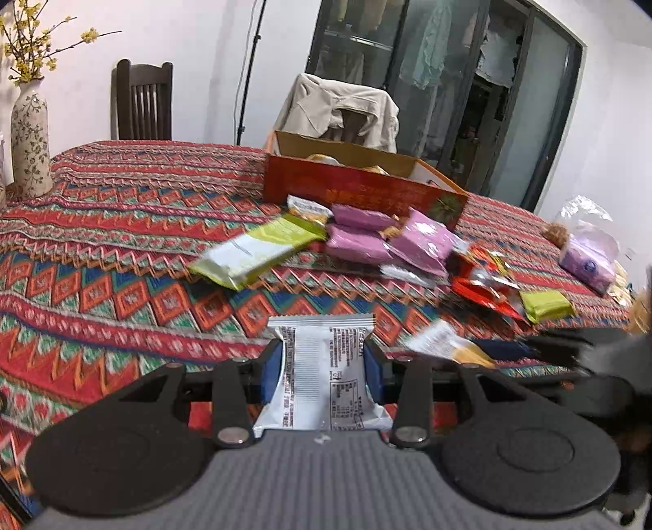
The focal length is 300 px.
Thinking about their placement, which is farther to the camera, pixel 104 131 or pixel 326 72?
pixel 326 72

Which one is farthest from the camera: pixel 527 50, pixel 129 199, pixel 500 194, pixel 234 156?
pixel 500 194

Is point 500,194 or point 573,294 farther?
point 500,194

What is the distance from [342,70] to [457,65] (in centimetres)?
102.8

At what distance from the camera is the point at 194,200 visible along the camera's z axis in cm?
37.9

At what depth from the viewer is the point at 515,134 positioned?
2.011 metres

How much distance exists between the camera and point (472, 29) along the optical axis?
160.8 cm

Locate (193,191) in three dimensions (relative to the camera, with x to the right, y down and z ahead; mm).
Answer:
(-190, -117, 403)

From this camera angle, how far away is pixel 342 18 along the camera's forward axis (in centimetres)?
156.8

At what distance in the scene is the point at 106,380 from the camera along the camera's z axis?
0.491 feet

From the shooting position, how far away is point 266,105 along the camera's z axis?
1683 mm

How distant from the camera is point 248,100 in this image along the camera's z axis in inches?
64.89

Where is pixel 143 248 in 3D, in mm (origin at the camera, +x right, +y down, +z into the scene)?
(-183, -24, 270)

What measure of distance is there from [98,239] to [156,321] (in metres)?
0.152

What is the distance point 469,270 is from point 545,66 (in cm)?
279.6

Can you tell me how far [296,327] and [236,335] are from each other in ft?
0.275

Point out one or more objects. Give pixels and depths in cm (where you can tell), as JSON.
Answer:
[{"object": "flowered vase", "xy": [31, 139]}, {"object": "purple tissue pack", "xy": [587, 257]}, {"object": "open orange-red cardboard box", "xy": [359, 188], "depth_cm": 42.1}, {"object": "white snack packet", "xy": [322, 387], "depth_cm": 12.9}, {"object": "small green packet", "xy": [546, 306], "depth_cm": 30.8}, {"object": "patterned tablecloth", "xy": [122, 245], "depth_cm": 26.5}]

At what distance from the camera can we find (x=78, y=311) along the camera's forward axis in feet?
0.600
